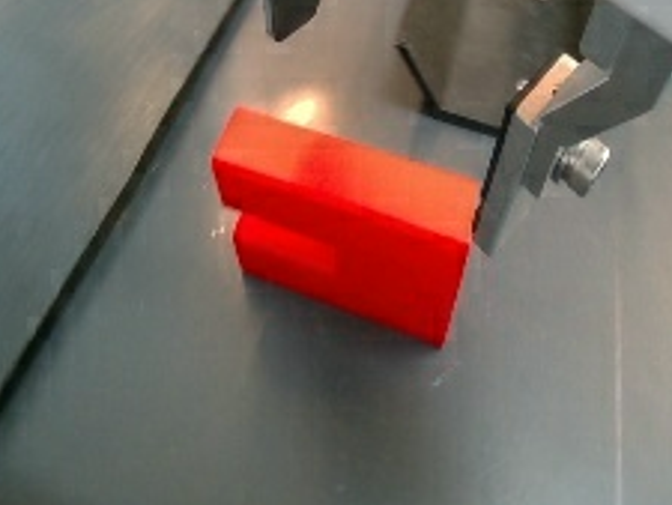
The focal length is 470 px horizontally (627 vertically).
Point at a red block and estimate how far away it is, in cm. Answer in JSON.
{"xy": [383, 237], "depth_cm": 17.3}
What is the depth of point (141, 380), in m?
0.205
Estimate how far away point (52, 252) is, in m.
0.215
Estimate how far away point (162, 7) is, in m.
0.276
